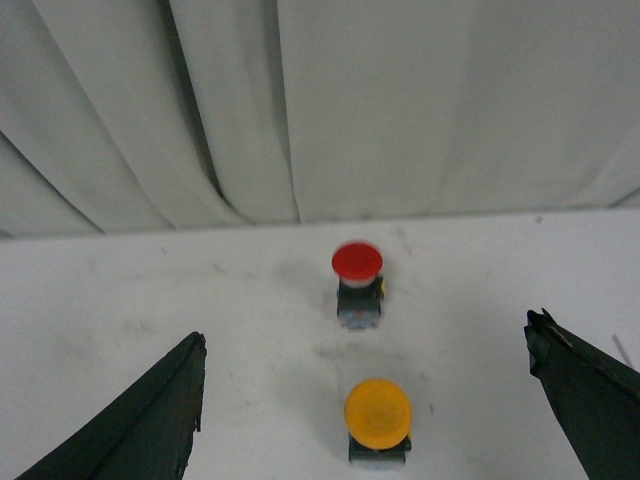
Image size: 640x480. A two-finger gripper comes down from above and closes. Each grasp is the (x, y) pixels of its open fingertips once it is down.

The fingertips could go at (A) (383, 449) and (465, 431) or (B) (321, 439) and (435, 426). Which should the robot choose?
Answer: B

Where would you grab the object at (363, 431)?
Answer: [[322, 427], [433, 427]]

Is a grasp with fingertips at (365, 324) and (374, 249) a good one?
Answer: Yes

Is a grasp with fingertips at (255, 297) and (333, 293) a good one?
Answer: No

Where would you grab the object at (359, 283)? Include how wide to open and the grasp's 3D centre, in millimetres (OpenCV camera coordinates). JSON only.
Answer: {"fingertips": [[314, 287], [393, 267]], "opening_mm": 66, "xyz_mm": [27, 26, 322]}

